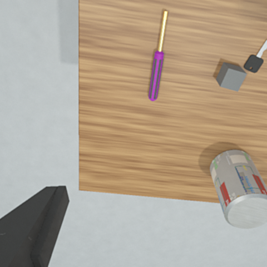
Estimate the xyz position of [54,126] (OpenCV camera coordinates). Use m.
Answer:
(-0.342, -0.030, 1.183)

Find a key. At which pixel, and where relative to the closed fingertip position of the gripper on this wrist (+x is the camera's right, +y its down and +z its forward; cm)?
[256,59], offset (15.6, -12.0, 27.8)

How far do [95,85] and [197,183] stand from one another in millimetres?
258

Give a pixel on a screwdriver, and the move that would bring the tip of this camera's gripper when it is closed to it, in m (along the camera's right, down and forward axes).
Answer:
[157,63], offset (0.018, -0.112, 0.278)

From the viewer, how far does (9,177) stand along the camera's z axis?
135.5cm

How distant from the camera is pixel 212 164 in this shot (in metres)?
0.45

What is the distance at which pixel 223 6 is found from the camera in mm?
331

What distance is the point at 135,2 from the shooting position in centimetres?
33.3

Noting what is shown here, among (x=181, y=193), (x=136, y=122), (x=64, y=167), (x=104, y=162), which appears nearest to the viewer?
(x=136, y=122)

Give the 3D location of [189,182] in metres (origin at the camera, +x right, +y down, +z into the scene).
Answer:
(0.104, 0.092, 0.493)

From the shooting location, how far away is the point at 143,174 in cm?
48.6

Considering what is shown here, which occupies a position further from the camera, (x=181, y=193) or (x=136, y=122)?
(x=181, y=193)

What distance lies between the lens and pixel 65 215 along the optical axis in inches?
58.84

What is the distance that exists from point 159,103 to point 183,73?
58 mm

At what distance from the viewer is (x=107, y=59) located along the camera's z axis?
1.225 feet

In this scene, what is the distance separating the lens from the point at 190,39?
1.160ft

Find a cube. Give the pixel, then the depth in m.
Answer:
[230, 76], 0.352 m

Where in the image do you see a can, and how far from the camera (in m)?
[241,190], 0.368 m

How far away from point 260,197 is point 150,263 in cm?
156.2

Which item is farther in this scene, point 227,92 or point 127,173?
point 127,173

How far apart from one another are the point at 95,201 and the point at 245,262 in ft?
3.52
